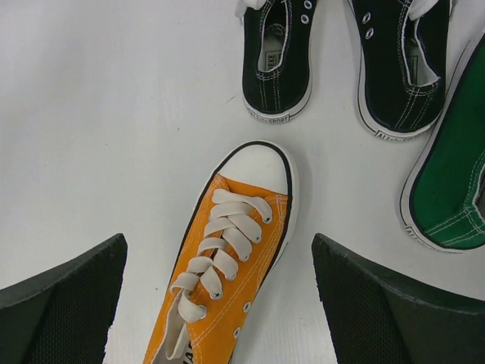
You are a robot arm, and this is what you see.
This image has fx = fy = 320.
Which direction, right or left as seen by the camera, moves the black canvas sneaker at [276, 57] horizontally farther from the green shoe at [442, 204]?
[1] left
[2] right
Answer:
1
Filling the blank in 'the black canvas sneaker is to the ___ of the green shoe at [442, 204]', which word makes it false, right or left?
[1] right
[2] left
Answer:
1
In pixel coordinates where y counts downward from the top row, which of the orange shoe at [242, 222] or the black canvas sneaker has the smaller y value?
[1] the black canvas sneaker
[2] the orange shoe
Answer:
1
